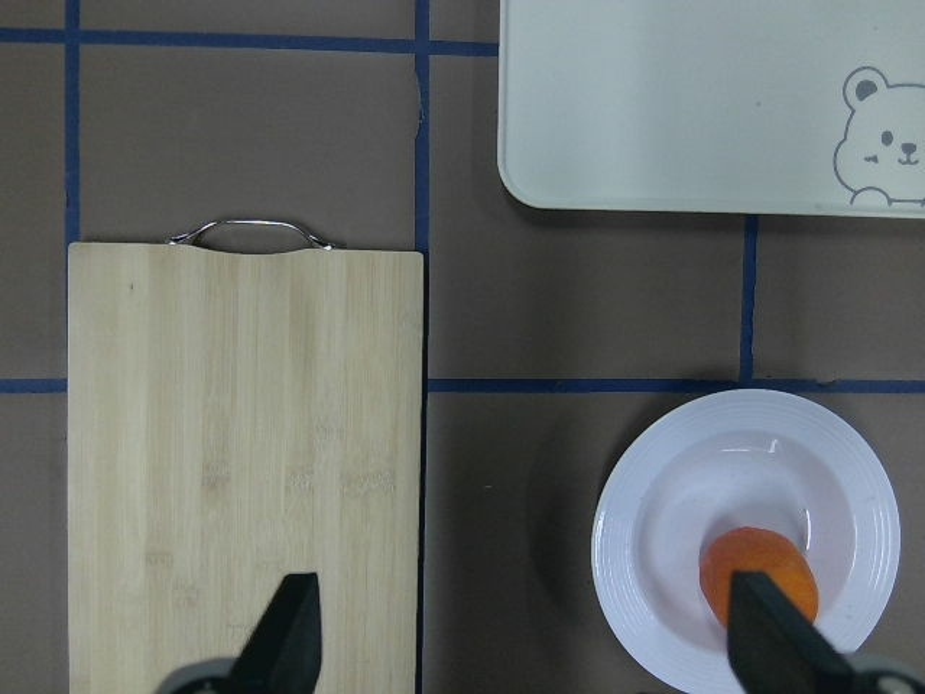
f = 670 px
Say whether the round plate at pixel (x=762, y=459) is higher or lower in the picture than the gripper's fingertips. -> higher
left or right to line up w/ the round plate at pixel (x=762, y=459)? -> right
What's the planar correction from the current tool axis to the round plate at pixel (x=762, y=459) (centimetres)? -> 20.3 centimetres to the right; 5.7 centimetres down
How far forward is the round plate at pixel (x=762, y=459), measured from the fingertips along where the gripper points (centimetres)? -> 32.3 centimetres
